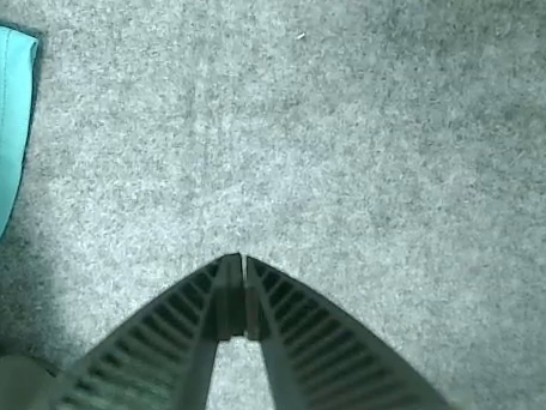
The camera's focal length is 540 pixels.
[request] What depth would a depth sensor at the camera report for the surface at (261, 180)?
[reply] roughly 21 centimetres
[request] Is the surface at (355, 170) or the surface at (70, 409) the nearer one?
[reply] the surface at (70, 409)
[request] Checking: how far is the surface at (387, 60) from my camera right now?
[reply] roughly 19 centimetres
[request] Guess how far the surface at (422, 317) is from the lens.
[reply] roughly 22 centimetres
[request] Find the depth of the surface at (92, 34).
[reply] roughly 20 centimetres
